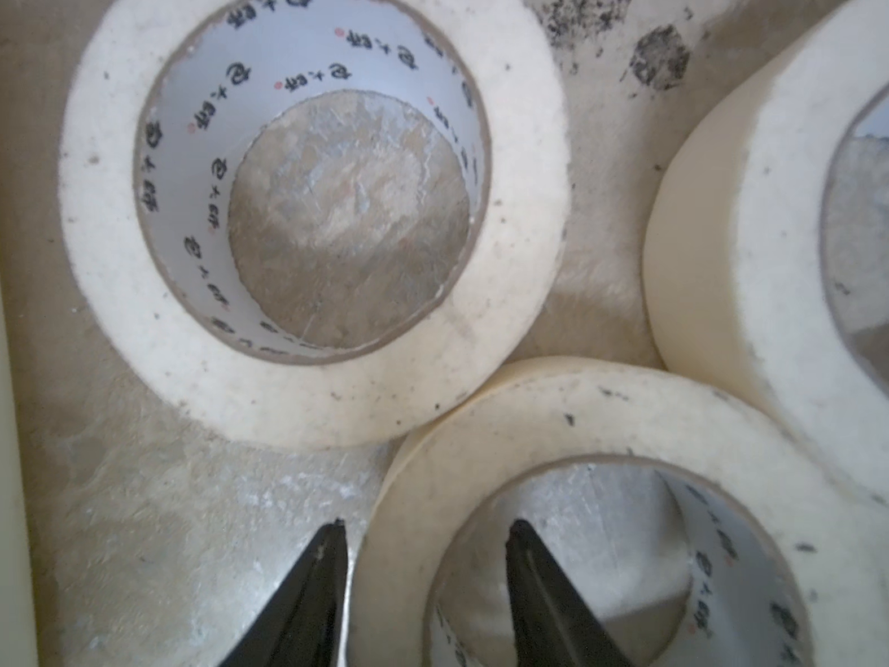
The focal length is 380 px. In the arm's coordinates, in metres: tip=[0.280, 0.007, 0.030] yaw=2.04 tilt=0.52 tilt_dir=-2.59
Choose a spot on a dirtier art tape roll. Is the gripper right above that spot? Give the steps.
Dirtier art tape roll: pixel (196, 65)
Where the gripper would land: (423, 544)
Offset right in the picture ≈ -0.053 m
Offset up in the picture ≈ 0.106 m
Picture right, in the arm's axes = (cos(yaw), sin(yaw)) = (cos(2.04), sin(2.04)) = (-0.452, 0.892)
Picture up, in the arm's axes = (-sin(yaw), cos(yaw)) = (-0.892, -0.452)
Move = offset right × picture right + offset up × picture up = -0.053 × (-0.452, 0.892) + 0.106 × (-0.892, -0.452) = (-0.071, -0.095) m
Goal = tip + move = (0.280, 0.007) + (-0.071, -0.095) = (0.209, -0.088) m
Distance to move = √((-0.071)² + (-0.095)²) = 0.119 m
Lined up (within 0.02 m)? 0.119 ≥ 0.02, so no
